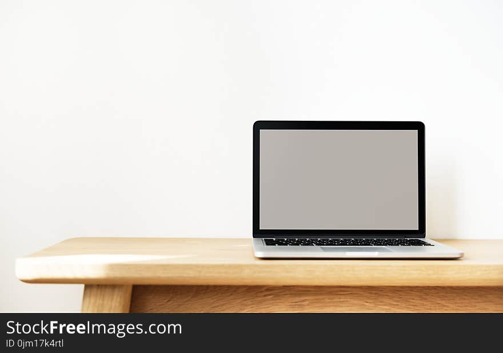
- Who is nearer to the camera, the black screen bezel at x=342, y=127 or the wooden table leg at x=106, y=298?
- the wooden table leg
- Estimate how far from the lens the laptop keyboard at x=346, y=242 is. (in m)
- 0.975 meters
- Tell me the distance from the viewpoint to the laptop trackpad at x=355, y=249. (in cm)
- 90.0 centimeters
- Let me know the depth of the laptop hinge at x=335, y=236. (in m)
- 1.026 meters
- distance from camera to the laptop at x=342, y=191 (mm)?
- 1036 millimeters
